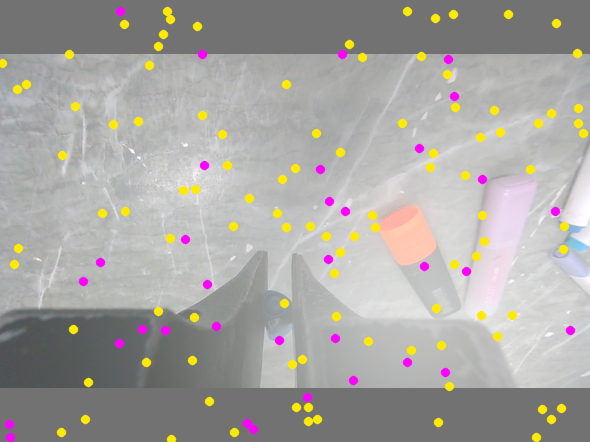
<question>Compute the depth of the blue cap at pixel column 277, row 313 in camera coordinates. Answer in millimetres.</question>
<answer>117 millimetres</answer>
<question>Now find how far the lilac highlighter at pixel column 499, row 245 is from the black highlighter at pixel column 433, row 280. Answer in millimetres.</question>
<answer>45 millimetres</answer>
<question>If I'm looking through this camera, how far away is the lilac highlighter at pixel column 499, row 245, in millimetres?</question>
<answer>185 millimetres</answer>
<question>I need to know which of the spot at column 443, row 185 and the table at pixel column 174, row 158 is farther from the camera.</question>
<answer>the spot at column 443, row 185</answer>
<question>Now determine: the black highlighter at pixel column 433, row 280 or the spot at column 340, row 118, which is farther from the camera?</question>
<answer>the black highlighter at pixel column 433, row 280</answer>
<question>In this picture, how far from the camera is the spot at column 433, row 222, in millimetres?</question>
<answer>192 millimetres</answer>
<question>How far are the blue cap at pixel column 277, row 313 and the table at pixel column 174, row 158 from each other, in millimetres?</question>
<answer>96 millimetres</answer>
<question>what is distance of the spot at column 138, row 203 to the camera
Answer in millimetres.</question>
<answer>166 millimetres</answer>
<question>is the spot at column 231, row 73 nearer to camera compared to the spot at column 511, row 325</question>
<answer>yes</answer>
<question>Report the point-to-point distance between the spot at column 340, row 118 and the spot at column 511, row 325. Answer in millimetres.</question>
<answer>242 millimetres</answer>
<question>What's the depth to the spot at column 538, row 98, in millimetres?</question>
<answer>156 millimetres</answer>
